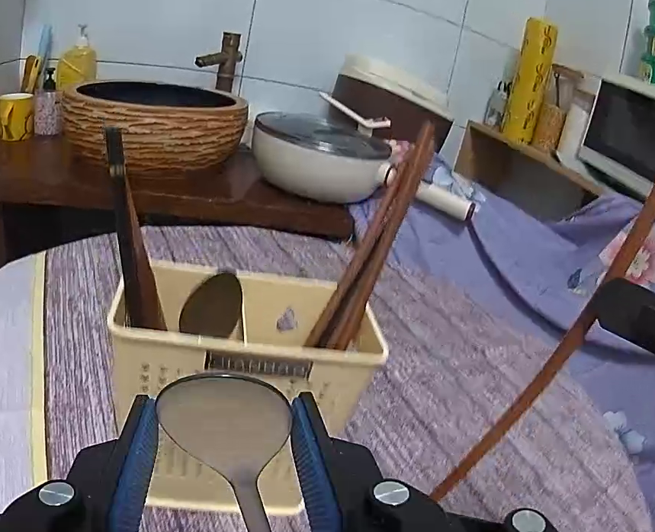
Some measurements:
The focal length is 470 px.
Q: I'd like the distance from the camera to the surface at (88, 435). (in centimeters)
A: Roughly 30.4 cm from the viewpoint.
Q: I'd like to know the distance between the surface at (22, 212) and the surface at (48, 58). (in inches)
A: They're about 18.5 in apart.
